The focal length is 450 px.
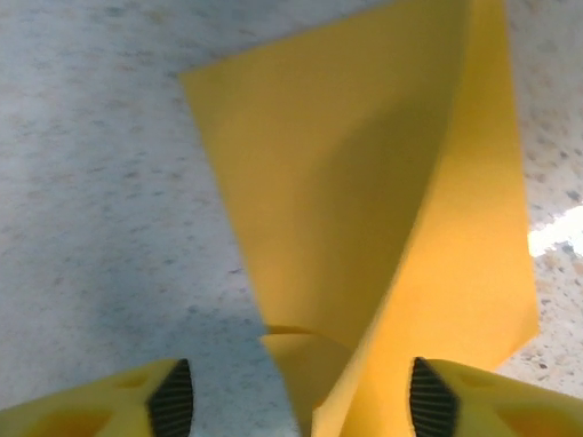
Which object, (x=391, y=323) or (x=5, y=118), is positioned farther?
(x=5, y=118)

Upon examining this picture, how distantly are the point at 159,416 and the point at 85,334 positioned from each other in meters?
0.212

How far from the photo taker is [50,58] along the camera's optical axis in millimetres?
160

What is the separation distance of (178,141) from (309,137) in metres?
0.049

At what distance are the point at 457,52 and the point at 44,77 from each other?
14.6 cm

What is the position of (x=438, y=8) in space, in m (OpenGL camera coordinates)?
(0.034, 0.048, -0.101)

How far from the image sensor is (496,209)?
120 mm

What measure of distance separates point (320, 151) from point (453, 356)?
8.1 centimetres

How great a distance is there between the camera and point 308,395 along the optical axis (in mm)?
194

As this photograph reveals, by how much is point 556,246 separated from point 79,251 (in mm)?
199

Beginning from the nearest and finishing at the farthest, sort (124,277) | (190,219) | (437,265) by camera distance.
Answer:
(437,265), (190,219), (124,277)

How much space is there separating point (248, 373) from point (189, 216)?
0.277 feet

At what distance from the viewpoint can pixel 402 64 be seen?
0.111 m

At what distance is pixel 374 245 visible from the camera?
0.141 metres

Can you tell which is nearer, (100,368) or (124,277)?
(124,277)

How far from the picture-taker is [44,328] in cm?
28.0

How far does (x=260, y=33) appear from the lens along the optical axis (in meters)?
0.122

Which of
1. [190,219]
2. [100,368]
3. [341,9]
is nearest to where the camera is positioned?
[341,9]

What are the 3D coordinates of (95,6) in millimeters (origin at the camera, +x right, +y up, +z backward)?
(-62, 67, -140)

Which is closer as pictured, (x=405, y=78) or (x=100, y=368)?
(x=405, y=78)

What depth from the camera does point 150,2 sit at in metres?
0.132

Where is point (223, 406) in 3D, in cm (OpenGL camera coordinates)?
(-3.6, -9.9, -23.6)

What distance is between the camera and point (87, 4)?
0.463ft
